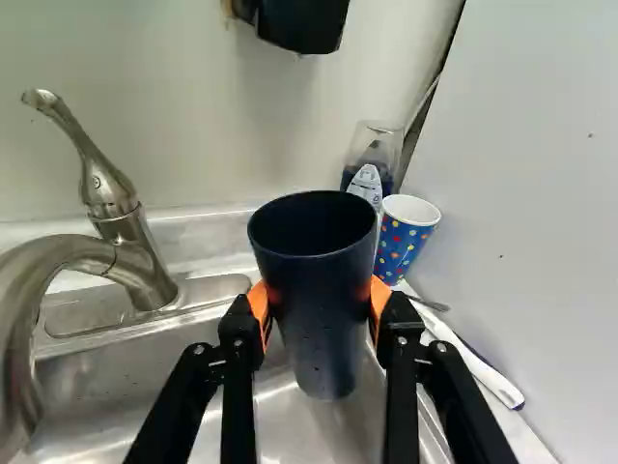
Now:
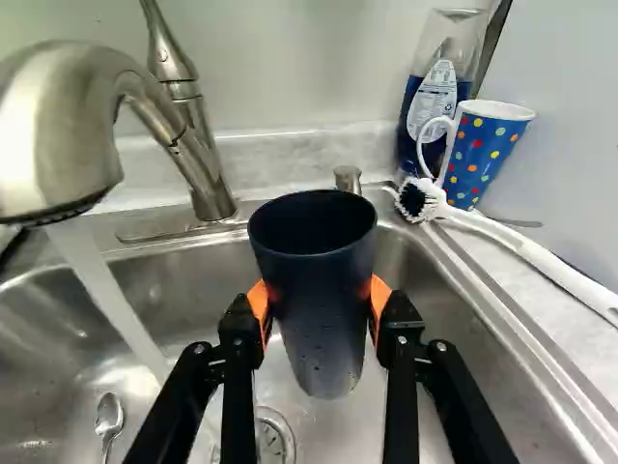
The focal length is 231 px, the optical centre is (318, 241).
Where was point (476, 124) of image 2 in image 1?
[394, 224]
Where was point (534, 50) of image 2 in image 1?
[441, 163]
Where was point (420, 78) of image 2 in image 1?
[351, 174]
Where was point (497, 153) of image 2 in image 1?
[412, 246]
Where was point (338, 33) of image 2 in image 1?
[279, 132]
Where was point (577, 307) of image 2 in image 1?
hidden
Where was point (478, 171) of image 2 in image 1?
[399, 257]
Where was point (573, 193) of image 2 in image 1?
[470, 286]
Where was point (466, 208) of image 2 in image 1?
[394, 283]
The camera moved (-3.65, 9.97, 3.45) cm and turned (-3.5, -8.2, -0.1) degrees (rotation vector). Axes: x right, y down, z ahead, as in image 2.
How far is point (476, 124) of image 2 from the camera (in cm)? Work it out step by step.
Same point in image 1: (394, 224)
Lens distortion: small
Without the rotation = (394, 224) rotated by (3.5, 8.2, 0.1) degrees = (433, 208)
Parallax in y = 208 - 124 = 84 px
Pixels from centre = 208 - 241 = -33 px
Depth = (focal length * move down - pixels from centre * move ahead) / parallax = (231 * 9.97 - (-33) * 3.45) / 84 = (2303.07 - (-113.85)) / 84 = 2416.92 / 84 = 28.8 cm
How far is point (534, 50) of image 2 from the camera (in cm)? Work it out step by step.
Same point in image 1: (441, 163)
Lens distortion: too large to triangulate
Estimated depth: about 27.1 cm
